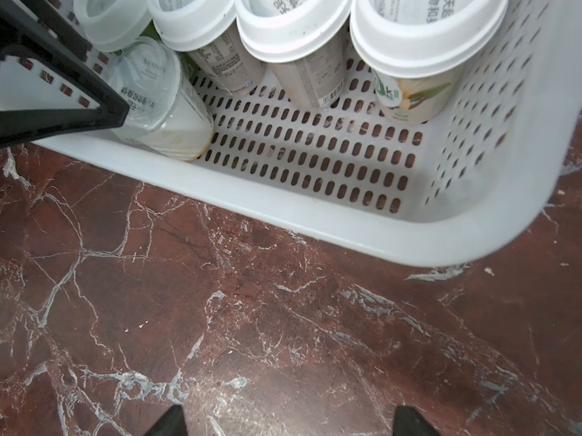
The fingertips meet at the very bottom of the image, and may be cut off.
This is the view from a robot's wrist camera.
horizontal and vertical gripper correction for the basket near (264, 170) ... 2 centimetres left and 4 centimetres up.
the yogurt cup near (169, 121) horizontal offset from tool tip ... 9 centimetres left.
the white lid near (423, 49) left or right of hand ... Right.
the white lid near (423, 49) vertical offset from gripper line, gripper frame ... 11 centimetres up.
